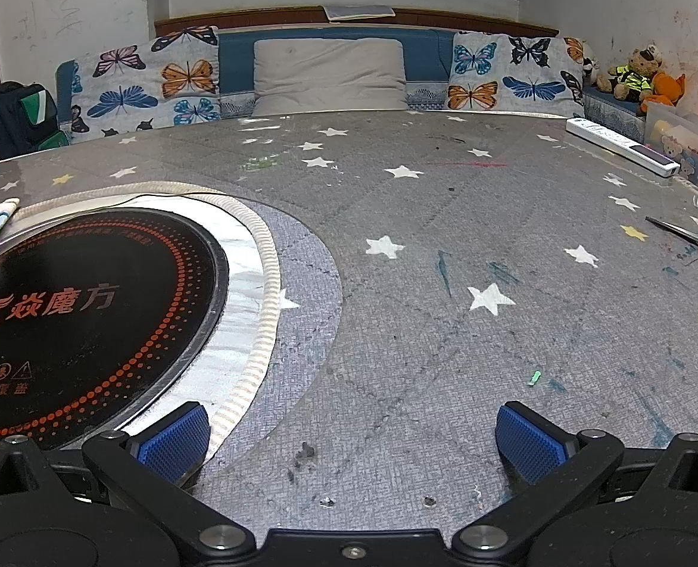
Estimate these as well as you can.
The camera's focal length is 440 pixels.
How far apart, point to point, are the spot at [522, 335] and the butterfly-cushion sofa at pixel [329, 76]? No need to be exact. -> 158 centimetres
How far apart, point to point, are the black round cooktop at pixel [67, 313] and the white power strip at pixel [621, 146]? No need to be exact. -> 55 centimetres
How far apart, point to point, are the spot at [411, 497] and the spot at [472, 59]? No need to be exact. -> 188 centimetres
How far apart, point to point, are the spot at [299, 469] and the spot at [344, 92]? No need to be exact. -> 161 centimetres
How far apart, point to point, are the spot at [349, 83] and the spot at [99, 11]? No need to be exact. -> 116 centimetres
